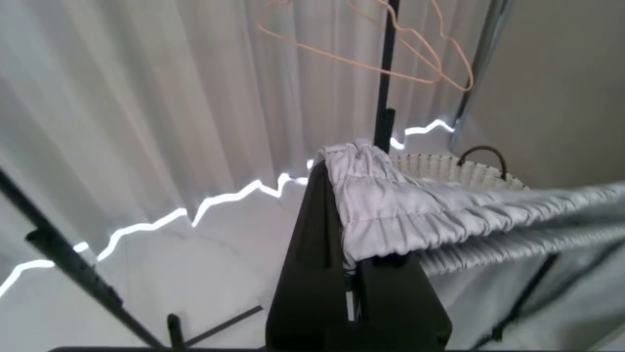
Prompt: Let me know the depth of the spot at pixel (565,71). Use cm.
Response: about 125.6cm

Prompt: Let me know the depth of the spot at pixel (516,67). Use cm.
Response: about 142.6cm

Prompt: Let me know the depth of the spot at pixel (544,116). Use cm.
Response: about 136.8cm

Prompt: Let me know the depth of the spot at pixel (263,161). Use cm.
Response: about 152.7cm

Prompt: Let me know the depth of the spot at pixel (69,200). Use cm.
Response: about 121.4cm

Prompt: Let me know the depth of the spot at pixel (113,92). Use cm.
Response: about 107.0cm

